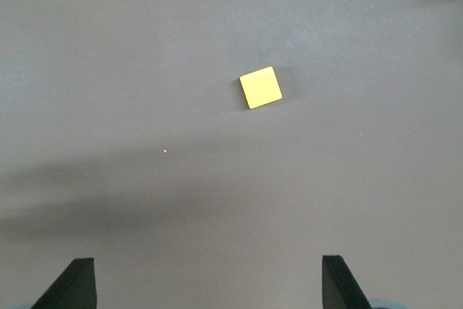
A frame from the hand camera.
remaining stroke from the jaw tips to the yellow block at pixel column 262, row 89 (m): 0.401
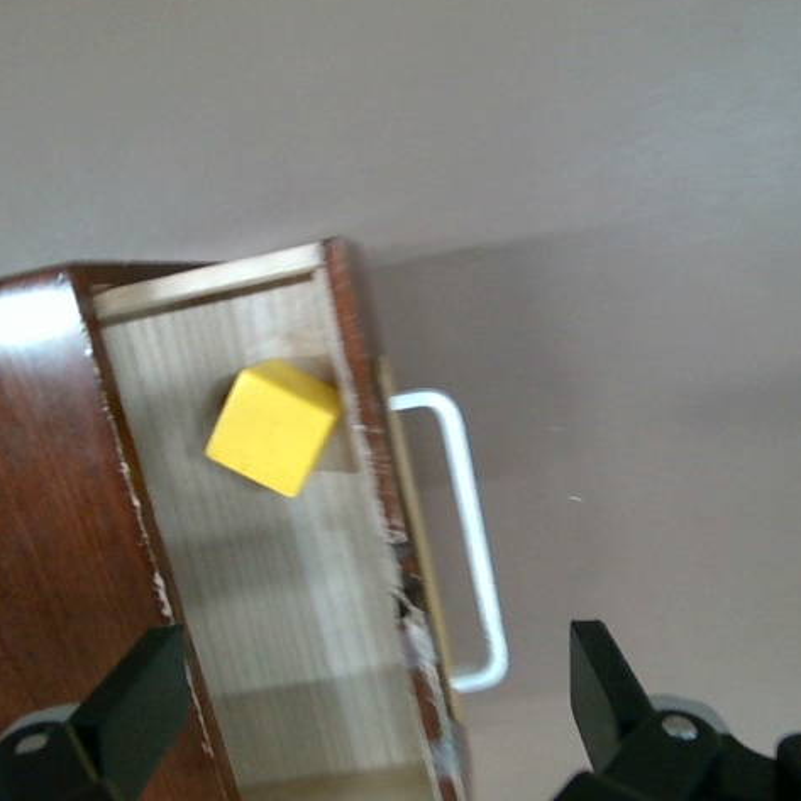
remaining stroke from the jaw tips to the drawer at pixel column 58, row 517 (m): 0.131
